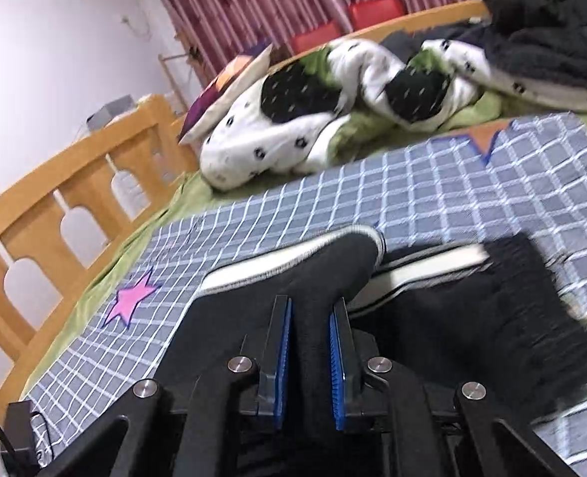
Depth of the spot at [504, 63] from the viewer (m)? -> 0.43
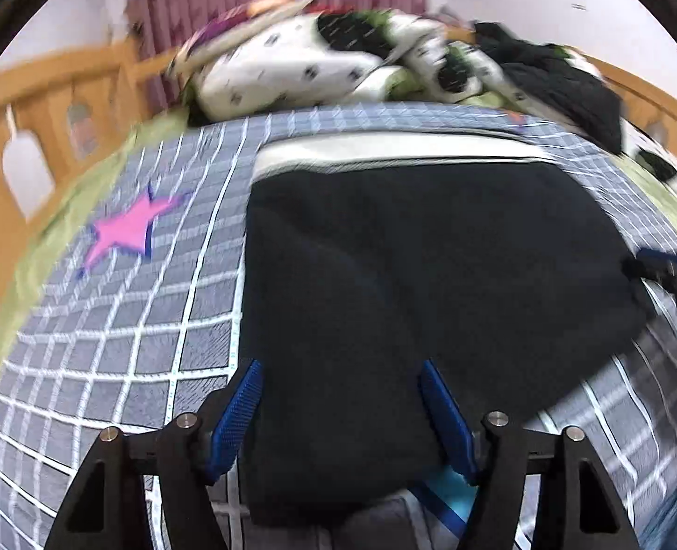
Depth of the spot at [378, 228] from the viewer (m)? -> 0.18
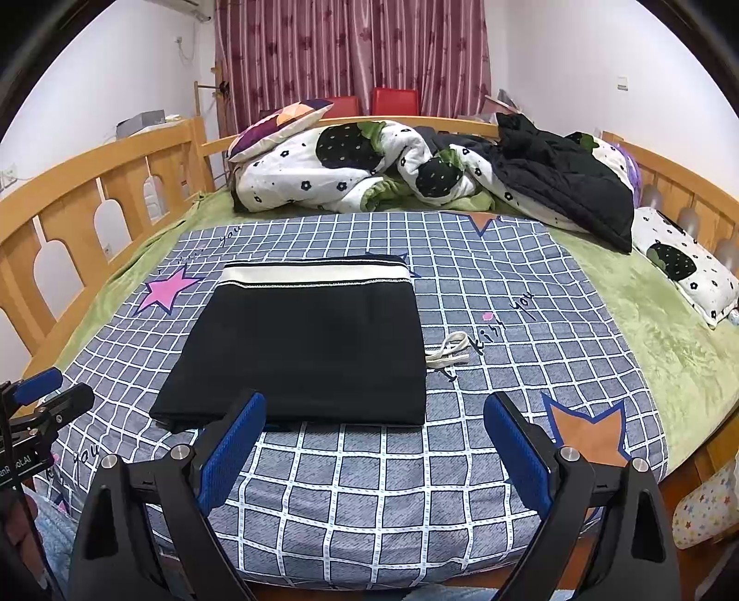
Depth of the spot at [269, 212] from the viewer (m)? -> 0.79
